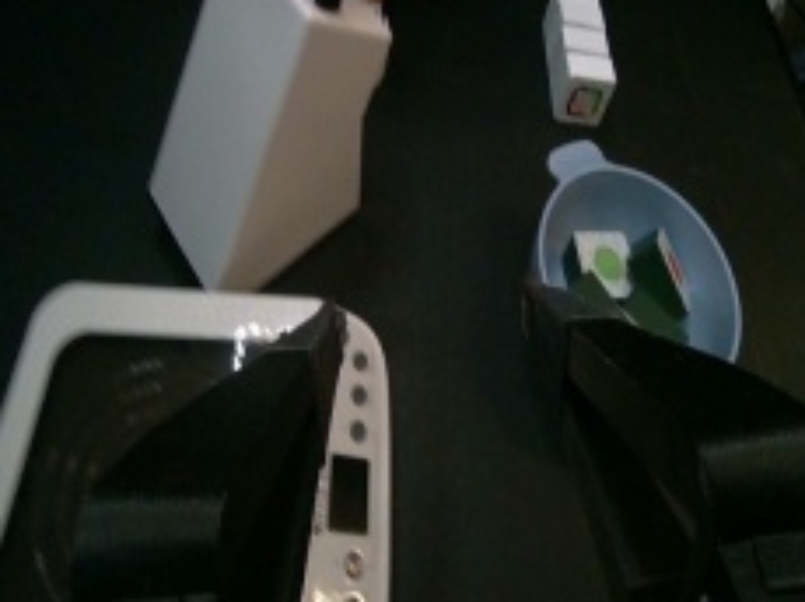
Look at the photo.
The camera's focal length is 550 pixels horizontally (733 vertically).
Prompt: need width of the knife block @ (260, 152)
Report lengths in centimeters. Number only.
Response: 10.0

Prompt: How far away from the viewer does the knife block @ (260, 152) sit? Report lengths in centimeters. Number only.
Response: 26.8

